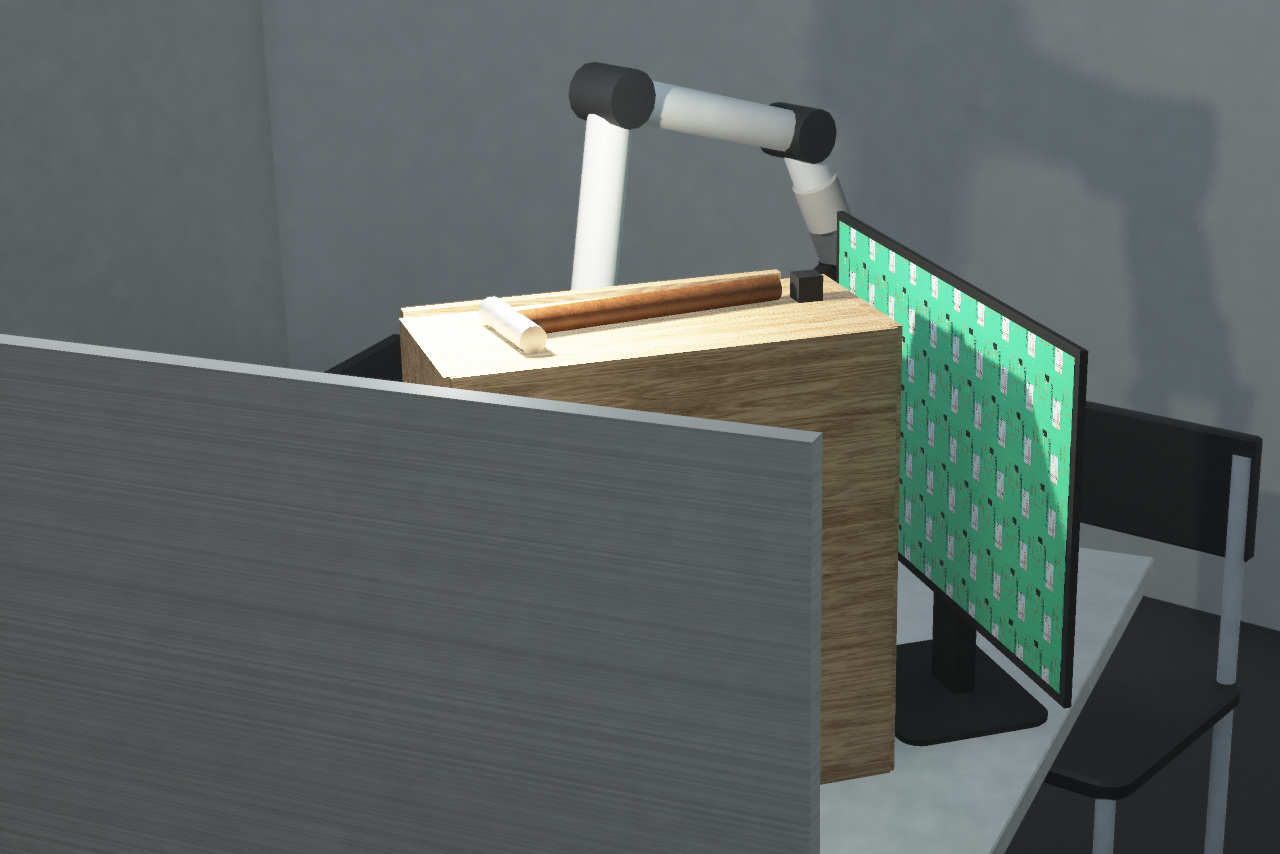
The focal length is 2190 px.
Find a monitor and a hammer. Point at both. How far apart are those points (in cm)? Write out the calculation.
Monitor: at (979, 491), depth ≈ 219.0 cm
Hammer: at (621, 309), depth ≈ 206.4 cm
Offset in the image plane ≈ 39.7 cm
Depth offset = 219.0 - 206.4 = 12.6 cm
Total distance = sqrt(offset in the image plane^2 + depth offset^2) = sqrt(39.7^2 + 12.6^2) = 41.7 cm
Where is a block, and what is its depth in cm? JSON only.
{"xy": [806, 286], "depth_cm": 212.8}
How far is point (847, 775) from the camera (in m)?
2.184
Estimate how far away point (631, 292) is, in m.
2.253
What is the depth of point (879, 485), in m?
2.092
